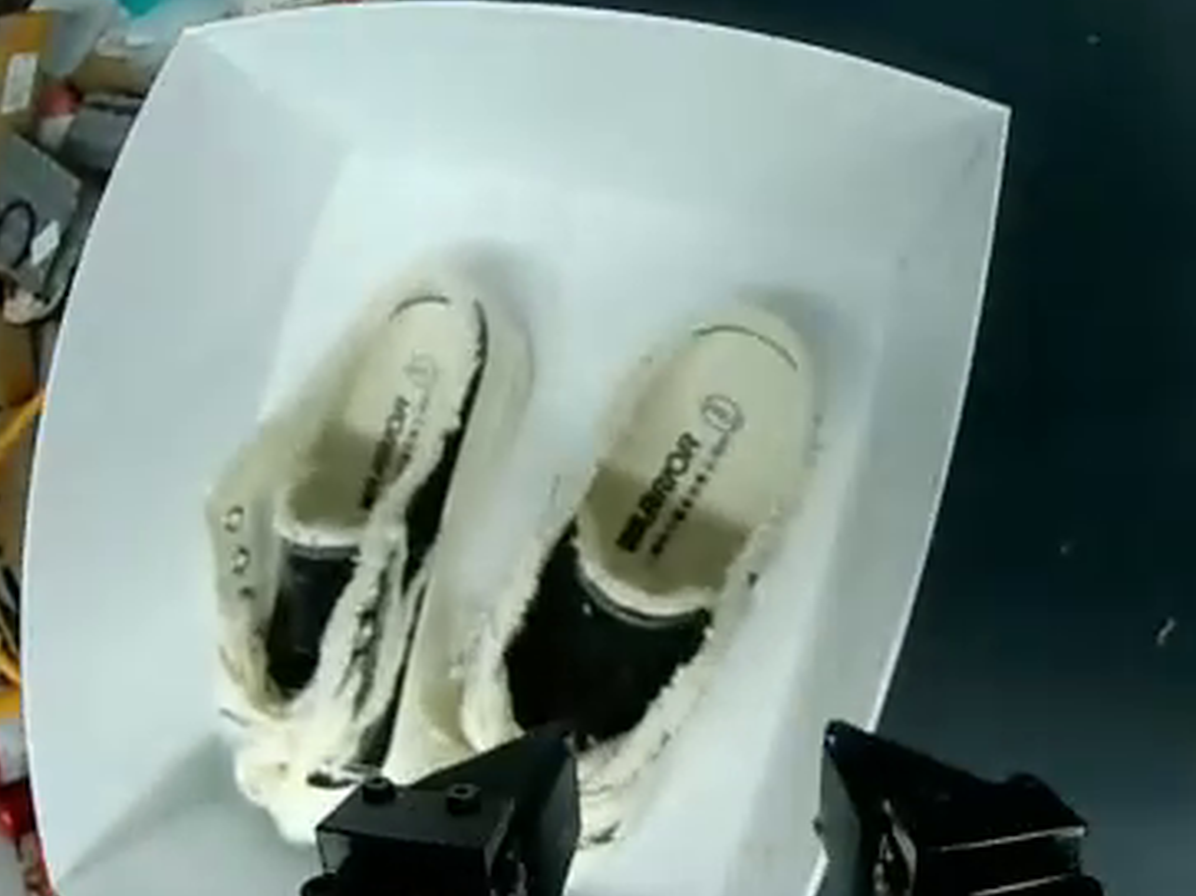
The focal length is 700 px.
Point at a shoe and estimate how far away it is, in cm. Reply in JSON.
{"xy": [617, 617], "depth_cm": 21.8}
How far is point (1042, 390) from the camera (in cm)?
28.7
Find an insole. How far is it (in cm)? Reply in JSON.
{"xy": [696, 469], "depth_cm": 26.7}
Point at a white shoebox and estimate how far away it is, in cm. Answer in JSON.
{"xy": [630, 172], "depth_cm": 26.7}
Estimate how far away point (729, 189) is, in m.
0.259
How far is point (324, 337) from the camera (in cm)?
30.2
